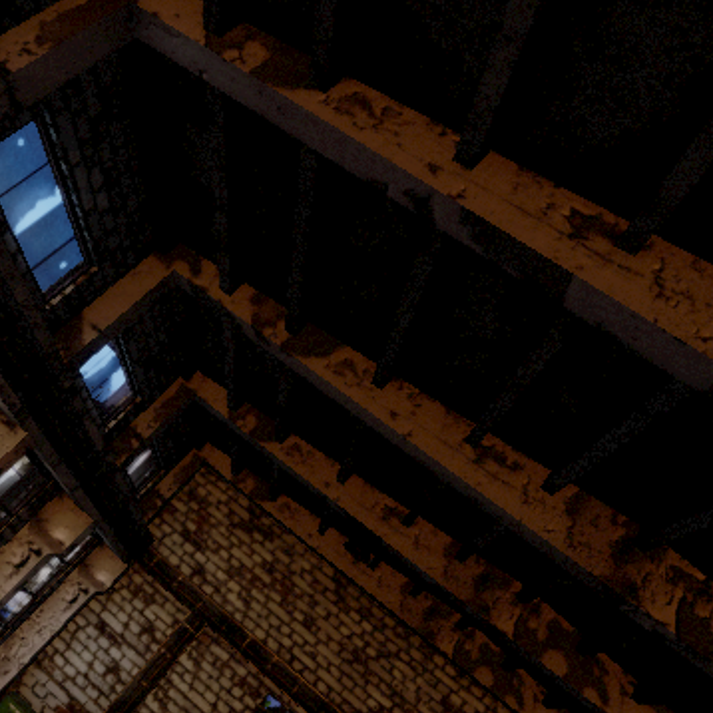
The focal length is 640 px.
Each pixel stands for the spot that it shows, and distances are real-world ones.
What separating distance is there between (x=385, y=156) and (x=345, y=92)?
0.93 metres

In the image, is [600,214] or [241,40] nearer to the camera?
[600,214]

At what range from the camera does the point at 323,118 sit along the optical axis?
258 inches

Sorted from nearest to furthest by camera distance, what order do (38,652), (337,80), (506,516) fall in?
(337,80), (506,516), (38,652)

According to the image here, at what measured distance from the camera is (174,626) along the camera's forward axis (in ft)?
52.8

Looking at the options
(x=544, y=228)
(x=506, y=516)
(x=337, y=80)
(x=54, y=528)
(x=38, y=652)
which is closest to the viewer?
(x=544, y=228)

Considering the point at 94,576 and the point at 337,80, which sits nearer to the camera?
the point at 337,80

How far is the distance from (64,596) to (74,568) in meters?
0.75

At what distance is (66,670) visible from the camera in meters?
15.1

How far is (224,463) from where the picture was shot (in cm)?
1832

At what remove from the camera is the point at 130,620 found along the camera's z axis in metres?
16.0

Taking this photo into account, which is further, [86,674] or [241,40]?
[86,674]

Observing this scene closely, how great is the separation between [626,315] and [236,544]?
46.5ft

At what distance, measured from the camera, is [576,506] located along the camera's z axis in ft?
31.9

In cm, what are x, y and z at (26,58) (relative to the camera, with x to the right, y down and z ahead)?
(-331, -294, 640)

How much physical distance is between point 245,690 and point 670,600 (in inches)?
433

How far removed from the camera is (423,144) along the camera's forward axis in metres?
6.57

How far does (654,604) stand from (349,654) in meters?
9.67

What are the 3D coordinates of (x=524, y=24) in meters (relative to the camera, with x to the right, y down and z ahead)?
(1.25, -2.49, 5.30)

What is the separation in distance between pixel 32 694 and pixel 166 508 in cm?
576

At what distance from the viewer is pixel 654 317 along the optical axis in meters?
5.85

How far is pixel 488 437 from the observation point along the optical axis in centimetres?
1012

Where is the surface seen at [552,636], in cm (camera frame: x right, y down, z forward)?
(400, 581, 1306)
